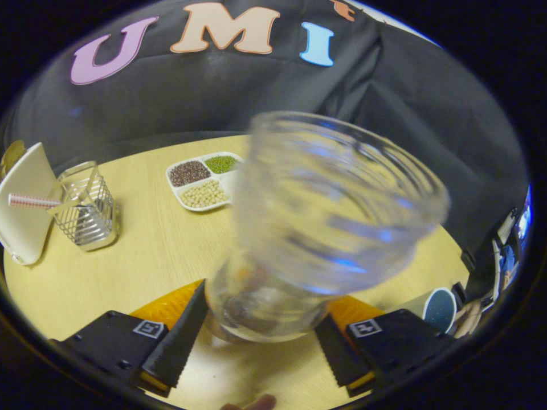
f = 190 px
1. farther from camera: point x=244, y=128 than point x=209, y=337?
Yep
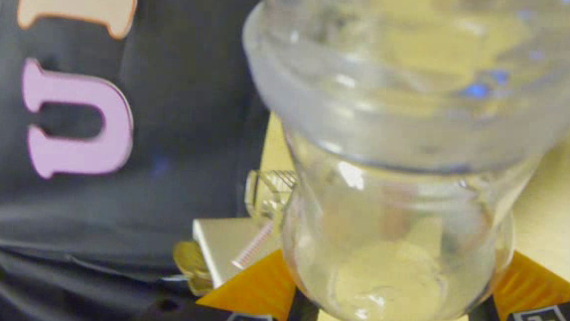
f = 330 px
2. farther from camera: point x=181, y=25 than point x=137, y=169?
Nope
